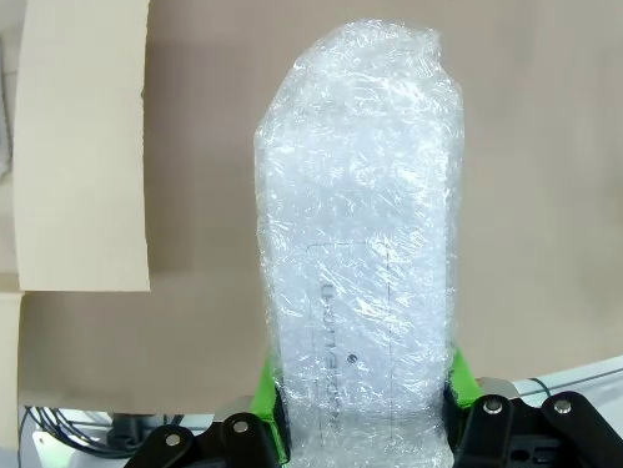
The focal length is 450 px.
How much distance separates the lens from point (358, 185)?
0.348 ft

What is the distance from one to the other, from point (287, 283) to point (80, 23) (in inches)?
12.03

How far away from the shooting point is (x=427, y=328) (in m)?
0.11

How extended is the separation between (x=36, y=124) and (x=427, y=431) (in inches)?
13.21

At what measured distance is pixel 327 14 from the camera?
41.5 centimetres

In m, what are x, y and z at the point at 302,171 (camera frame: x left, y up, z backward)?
(0.002, 0.015, -0.107)

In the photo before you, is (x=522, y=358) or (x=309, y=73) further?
(x=522, y=358)

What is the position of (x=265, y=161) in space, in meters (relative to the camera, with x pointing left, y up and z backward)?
(0.011, 0.018, -0.109)

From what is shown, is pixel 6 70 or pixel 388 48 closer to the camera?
pixel 388 48

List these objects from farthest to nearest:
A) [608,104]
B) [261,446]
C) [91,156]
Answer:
1. [608,104]
2. [91,156]
3. [261,446]

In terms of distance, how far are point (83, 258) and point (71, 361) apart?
18.6 centimetres

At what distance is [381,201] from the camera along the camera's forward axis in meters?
0.11

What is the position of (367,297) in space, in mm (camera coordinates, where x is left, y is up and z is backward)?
(-14, -16, -112)

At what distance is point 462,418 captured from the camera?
0.11 metres

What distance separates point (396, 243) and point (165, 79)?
0.38 m

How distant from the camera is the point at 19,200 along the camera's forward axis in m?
0.30

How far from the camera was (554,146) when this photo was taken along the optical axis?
0.44 metres

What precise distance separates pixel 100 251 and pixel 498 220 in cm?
37.3

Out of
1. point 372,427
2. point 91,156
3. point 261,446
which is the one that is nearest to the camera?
point 261,446

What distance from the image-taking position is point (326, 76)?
0.11 metres

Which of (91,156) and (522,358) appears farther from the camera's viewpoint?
(522,358)

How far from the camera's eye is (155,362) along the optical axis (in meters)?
0.43

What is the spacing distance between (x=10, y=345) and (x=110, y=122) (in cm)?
19.6
